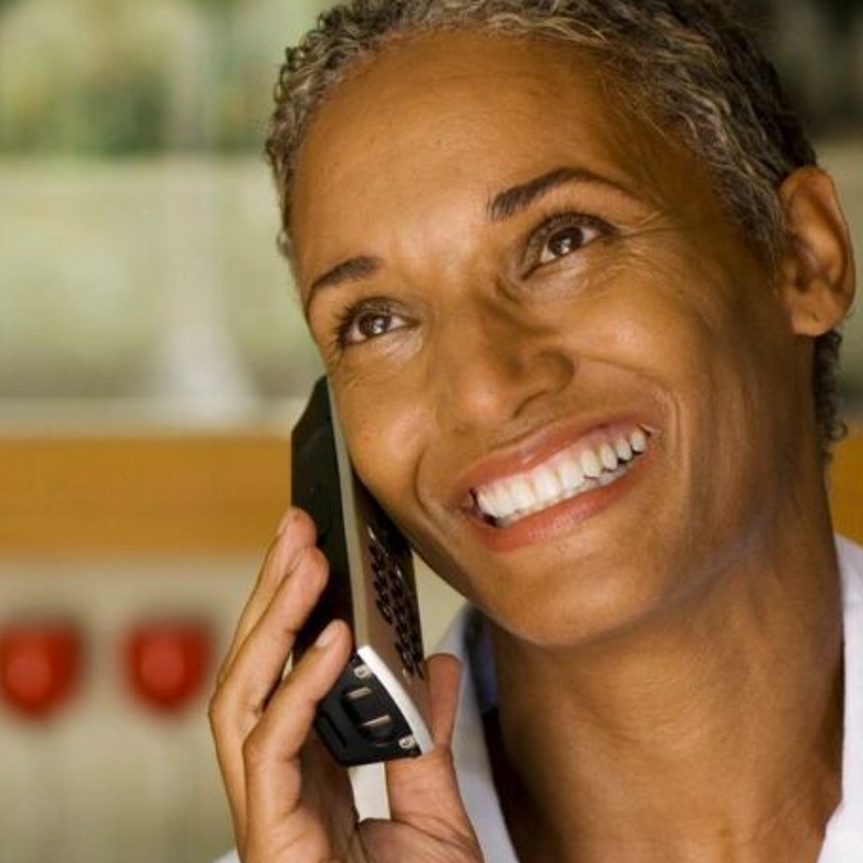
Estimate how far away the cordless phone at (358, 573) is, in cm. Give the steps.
Edge pixels: (326, 377), (375, 765)
Actual span parallel to the image plane ≈ 18.5 cm
Span in pixels = √((375 - 326)² + (765 - 377)²) = 391 px
Focal length ≈ 2510 px
Distance = focal length · actual span / span in pixels = 2510 · 18.5 / 391 = 118.8 cm
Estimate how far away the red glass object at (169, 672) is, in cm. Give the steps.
Edge pixels: (169, 616), (169, 716)
Actual span parallel to the image plane ≈ 11.1 cm
Span in pixels = 716 - 616 = 100 px
Distance = focal length · actual span / span in pixels = 2510 · 11.1 / 100 = 278.6 cm
